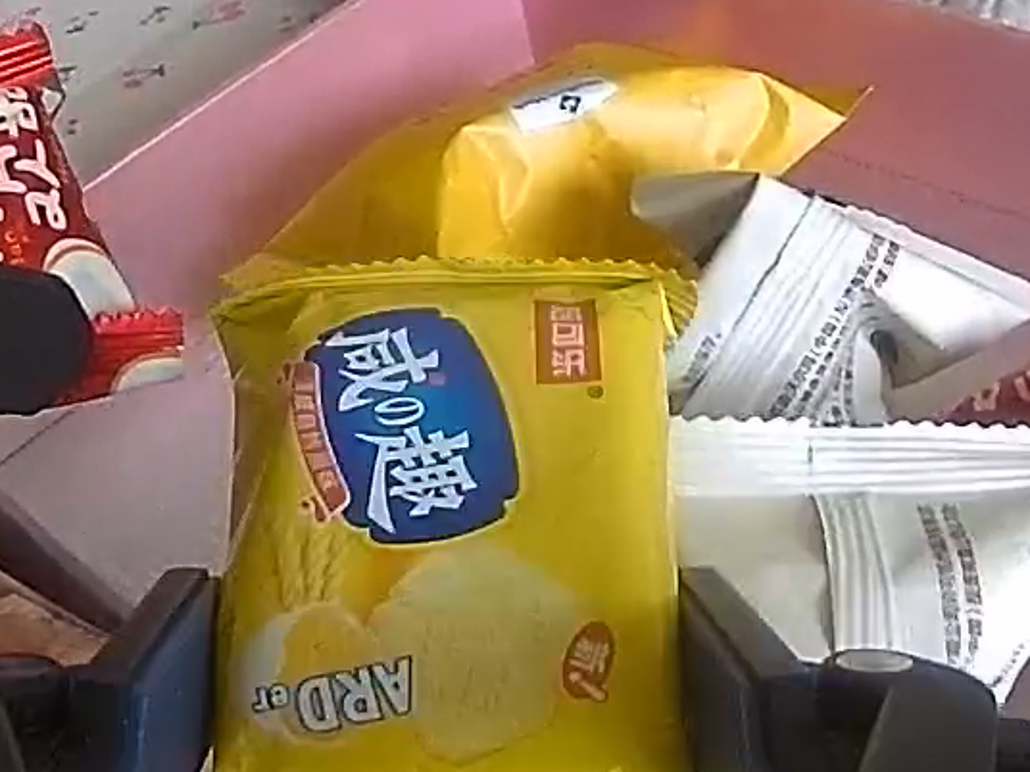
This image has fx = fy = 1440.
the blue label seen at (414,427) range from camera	14.6 centimetres.
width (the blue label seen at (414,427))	1.9 centimetres.
